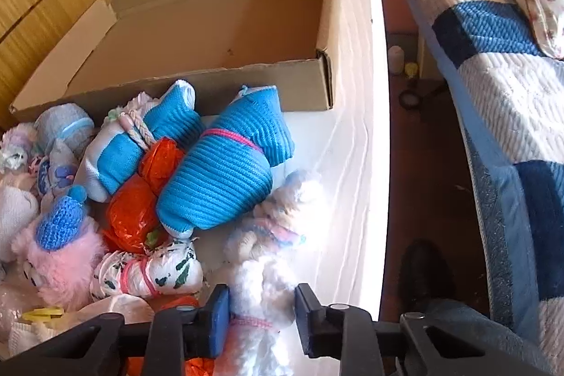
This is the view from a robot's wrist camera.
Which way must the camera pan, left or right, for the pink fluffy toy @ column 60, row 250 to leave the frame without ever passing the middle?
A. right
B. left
A.

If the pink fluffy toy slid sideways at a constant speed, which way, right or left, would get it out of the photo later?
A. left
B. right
B.

